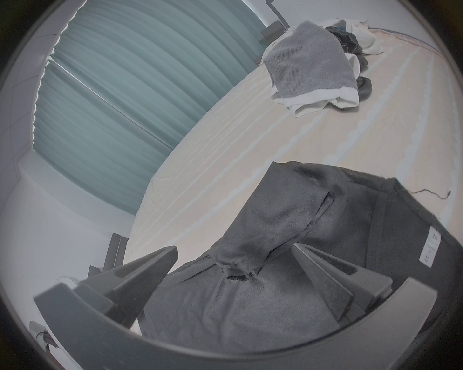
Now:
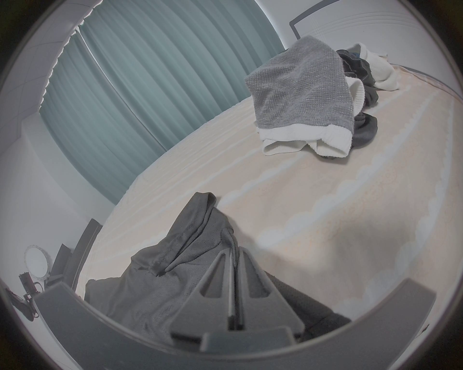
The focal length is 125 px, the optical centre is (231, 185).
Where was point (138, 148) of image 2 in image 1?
[144, 153]
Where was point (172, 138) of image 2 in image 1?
[175, 136]
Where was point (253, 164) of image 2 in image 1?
[289, 125]
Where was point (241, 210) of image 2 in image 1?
[298, 154]
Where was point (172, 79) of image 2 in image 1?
[163, 78]
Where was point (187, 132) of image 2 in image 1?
[189, 126]
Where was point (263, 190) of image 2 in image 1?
[308, 138]
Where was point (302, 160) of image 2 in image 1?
[327, 114]
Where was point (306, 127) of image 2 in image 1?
[326, 90]
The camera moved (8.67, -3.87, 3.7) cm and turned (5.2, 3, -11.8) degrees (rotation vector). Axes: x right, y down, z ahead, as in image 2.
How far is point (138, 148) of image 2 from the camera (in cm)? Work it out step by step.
Same point in image 1: (144, 153)
Lens distortion: too large to triangulate
Depth by eye ≈ 130.8 cm
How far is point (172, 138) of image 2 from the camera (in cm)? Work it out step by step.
Same point in image 1: (175, 136)
Lens distortion: too large to triangulate
Depth by eye ≈ 131.3 cm
